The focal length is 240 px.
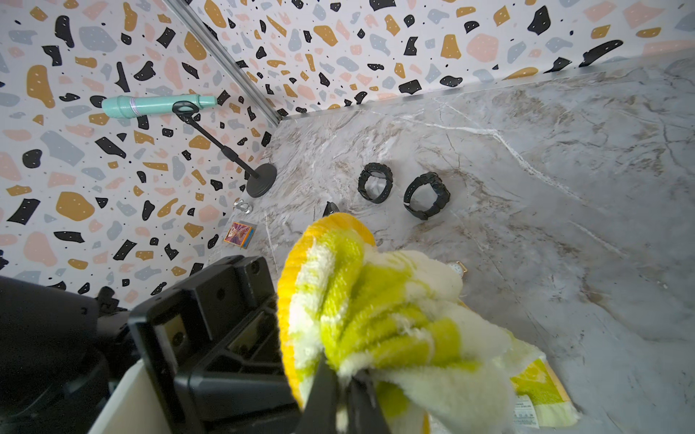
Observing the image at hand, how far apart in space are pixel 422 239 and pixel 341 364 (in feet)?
1.271

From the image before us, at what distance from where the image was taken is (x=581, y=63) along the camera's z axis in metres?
0.455

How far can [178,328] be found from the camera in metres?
0.116

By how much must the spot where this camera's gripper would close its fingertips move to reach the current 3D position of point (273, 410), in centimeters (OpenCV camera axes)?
(-3.1, 3.1, 1.4)

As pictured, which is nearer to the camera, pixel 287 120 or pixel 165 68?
pixel 165 68

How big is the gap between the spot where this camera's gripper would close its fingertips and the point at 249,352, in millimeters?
55

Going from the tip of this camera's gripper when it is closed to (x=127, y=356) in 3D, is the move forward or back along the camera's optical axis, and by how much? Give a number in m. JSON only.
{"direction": "forward", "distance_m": 0.051}

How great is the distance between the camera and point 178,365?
11.3 centimetres

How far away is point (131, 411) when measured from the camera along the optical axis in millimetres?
96

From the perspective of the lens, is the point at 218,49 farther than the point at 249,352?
Yes

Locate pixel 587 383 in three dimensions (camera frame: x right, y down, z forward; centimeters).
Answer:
(27.4, 17.6, 27.2)

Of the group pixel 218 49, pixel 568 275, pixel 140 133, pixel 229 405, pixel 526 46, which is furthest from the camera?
pixel 218 49

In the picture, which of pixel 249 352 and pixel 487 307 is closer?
pixel 249 352

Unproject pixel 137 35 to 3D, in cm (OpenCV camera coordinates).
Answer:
(-51.6, -42.2, 61.1)

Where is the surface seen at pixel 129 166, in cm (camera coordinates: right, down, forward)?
(-55.0, -11.8, 62.9)

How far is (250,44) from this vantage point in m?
0.707

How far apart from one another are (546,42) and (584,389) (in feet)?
1.722

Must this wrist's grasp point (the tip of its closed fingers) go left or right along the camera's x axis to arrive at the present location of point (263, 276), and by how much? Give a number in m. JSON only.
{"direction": "left", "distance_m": 0.051}

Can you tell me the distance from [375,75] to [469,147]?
320mm

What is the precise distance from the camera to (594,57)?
44.0 cm

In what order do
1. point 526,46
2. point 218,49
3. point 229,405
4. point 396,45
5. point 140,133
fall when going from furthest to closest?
point 218,49, point 140,133, point 396,45, point 526,46, point 229,405

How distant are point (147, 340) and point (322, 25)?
677 mm

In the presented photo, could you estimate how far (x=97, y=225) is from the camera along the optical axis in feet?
1.947

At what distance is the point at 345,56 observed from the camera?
2.080 feet

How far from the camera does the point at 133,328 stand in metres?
0.106

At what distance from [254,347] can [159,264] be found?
75.6cm

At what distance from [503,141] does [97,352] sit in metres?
0.572
